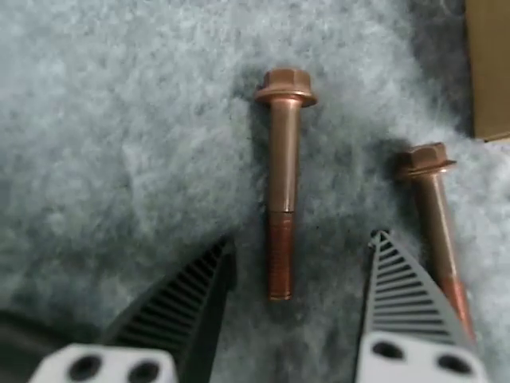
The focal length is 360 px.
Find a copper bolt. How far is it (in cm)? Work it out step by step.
Pixel: (283, 191)
Opposite edges: (286, 69), (286, 299)
Size in the image = 299 - 69 = 230 px
True size ≈ 8.1 cm
Depth = focal length · true size / size in the image = 360 · 8.1 / 230 = 12.7 cm
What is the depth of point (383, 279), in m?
0.105
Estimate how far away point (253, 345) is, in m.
0.126
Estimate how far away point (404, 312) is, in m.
0.091
